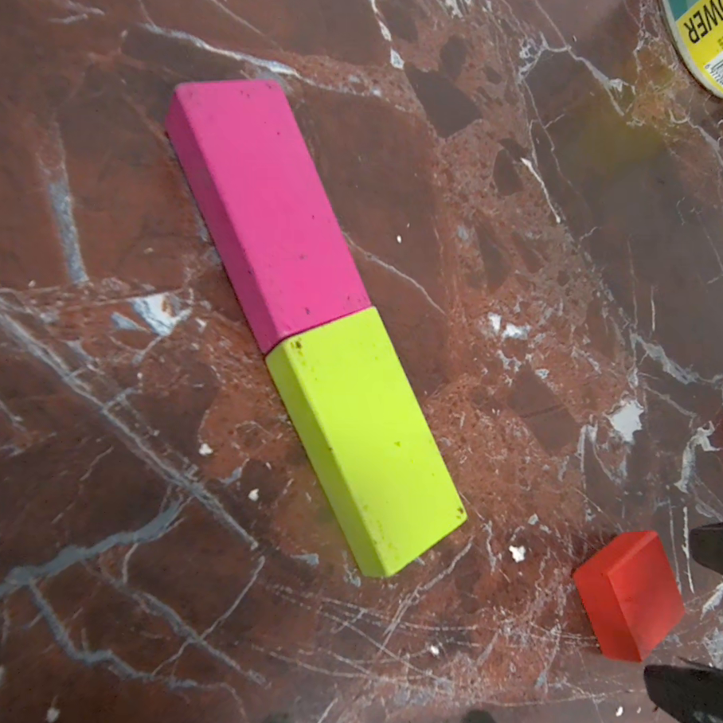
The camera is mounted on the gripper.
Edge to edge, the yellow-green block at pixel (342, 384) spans 0.03 meters.
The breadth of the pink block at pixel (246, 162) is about 0.03 meters.
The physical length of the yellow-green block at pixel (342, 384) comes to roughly 0.06 meters.
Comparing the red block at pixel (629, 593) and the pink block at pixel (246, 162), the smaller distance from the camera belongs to the pink block.
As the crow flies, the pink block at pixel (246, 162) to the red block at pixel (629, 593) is 0.16 meters.
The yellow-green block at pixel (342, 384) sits 0.13 meters from the camera.
